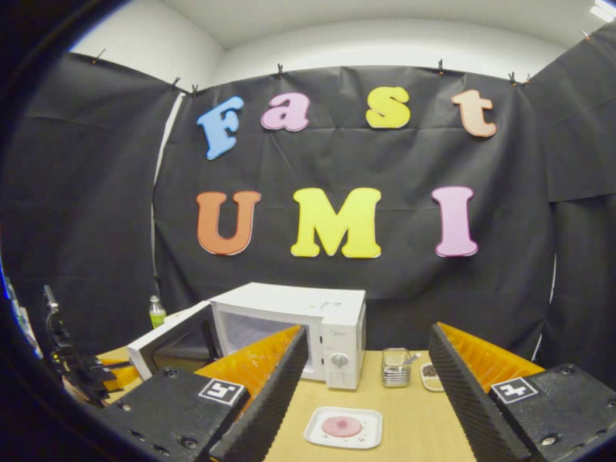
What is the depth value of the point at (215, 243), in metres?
1.040 m
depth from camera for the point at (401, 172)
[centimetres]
89.6 cm
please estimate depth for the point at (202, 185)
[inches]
41.0 in
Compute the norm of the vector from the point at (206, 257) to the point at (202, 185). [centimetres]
35.9 cm
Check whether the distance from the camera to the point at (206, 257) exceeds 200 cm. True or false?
False
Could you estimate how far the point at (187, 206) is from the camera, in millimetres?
1040 mm
